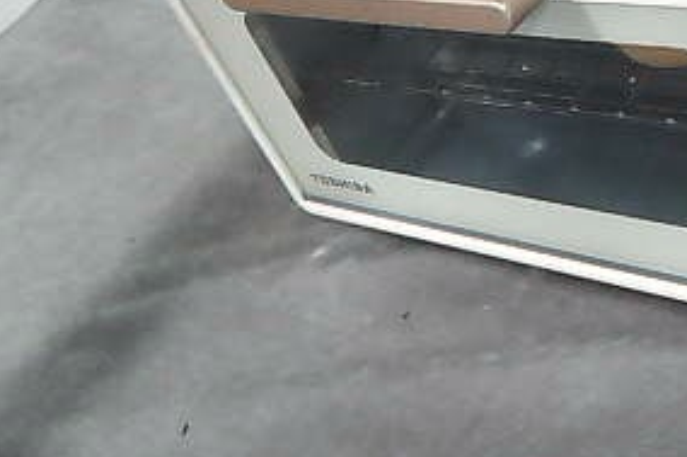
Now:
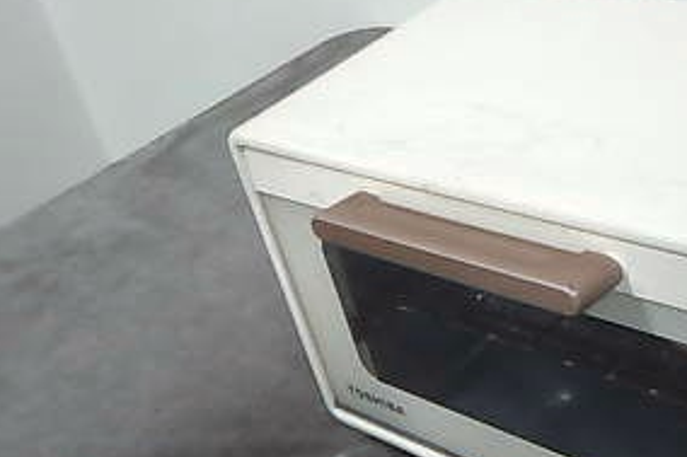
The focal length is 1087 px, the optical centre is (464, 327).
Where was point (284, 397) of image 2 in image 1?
[254, 203]
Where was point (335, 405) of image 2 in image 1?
[303, 197]
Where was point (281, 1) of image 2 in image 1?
out of view
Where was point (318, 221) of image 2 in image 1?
out of view
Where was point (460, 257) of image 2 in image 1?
out of view
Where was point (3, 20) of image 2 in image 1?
out of view
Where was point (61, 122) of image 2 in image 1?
out of view
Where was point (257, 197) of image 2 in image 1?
out of view
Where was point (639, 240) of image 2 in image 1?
out of view
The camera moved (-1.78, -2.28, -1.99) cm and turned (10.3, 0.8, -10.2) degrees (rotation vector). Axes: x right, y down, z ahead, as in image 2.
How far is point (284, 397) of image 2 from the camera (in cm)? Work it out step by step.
In image 1: (254, 203)
Lens distortion: small
Without the rotation = (254, 203) rotated by (-10.3, -0.8, 10.2) degrees = (248, 362)
Disparity in x = 248 − 284 = -36 px
Pixels from centre = 248 − 464 = -216 px
Depth = (focal length × move right − pixels from centre × move ahead) / disparity = (1087 × (-1.78) − (-216) × (-1.99)) / (-36) = (-1934.86 − 429.84) / (-36) = -2364.7 / (-36) = 65.7 cm
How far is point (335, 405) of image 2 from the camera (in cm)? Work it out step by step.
In image 1: (303, 197)
Lens distortion: small
Without the rotation = (303, 197) rotated by (-10.3, -0.8, 10.2) degrees = (297, 364)
Disparity in y = 364 − 405 = -41 px
Pixels from centre = 364 − 327 = 37 px
Depth = (focal length × move down − pixels from centre × move ahead) / disparity = (1087 × (-2.28) − 37 × (-1.99)) / (-41) = (-2478.36 − (-73.63)) / (-41) = -2404.73 / (-41) = 58.7 cm
